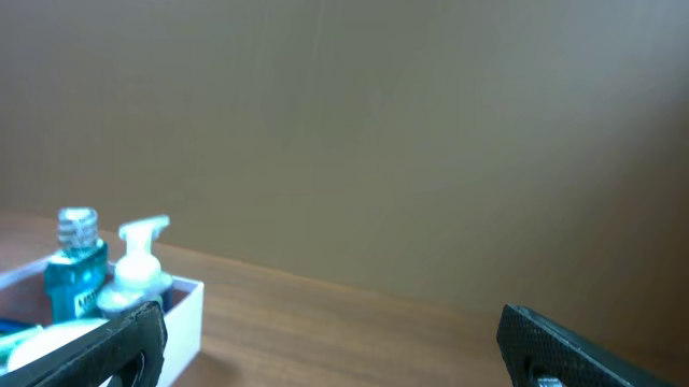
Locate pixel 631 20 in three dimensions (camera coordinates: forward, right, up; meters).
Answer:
(0.486, 0.407, 0.241)

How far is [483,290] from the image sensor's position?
609mm

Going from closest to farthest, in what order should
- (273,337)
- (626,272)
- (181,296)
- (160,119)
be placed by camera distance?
(181,296) < (273,337) < (626,272) < (160,119)

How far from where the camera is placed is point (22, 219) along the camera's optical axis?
718mm

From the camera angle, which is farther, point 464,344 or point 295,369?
point 464,344

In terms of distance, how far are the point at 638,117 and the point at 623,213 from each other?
147 millimetres

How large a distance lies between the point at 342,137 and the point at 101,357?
21.56 inches

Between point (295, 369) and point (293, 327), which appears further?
point (293, 327)

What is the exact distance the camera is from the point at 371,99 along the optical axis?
57.7 cm

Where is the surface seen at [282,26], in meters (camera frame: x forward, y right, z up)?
(0.575, -0.097, 0.275)

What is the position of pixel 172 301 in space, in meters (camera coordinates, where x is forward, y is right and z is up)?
(0.415, -0.201, -0.131)

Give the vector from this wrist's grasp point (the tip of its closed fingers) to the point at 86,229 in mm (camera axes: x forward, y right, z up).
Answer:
(247, -251, -2)

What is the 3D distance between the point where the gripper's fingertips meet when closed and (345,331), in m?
0.453

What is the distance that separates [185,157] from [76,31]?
0.307 m

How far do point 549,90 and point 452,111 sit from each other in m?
0.143

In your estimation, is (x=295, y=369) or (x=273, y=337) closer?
(x=295, y=369)

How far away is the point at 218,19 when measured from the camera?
0.592 meters

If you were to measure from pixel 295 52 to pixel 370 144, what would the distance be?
0.199 meters

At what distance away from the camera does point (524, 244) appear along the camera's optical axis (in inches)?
22.85

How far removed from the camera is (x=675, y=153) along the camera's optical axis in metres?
0.513

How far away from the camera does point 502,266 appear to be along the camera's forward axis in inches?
23.39

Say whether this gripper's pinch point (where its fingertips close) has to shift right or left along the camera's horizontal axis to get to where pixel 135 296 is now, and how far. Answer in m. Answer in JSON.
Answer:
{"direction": "left", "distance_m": 0.204}

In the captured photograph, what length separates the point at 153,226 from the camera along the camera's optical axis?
359 mm

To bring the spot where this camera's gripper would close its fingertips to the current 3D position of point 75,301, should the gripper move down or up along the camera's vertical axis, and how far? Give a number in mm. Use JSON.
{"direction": "down", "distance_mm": 71}

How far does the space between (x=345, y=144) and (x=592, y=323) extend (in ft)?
1.701

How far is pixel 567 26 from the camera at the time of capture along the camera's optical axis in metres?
0.501

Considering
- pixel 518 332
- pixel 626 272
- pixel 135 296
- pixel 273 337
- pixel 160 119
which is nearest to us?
pixel 518 332
